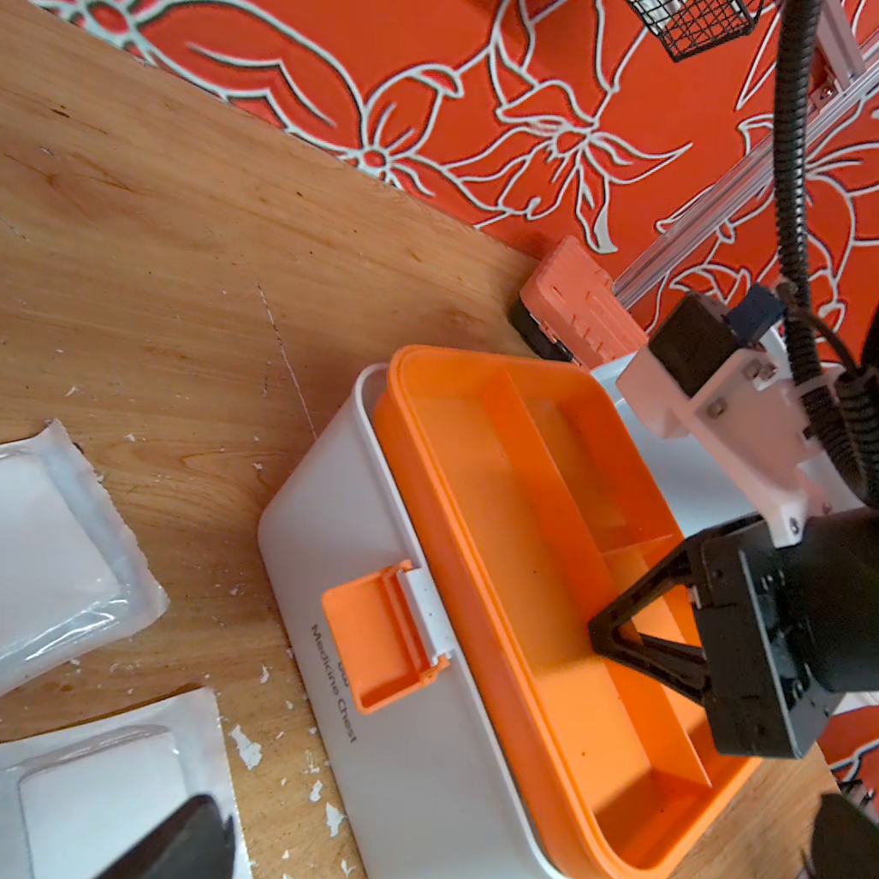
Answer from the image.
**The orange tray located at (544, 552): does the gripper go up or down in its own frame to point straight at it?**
down

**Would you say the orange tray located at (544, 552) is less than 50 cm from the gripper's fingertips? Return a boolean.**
true

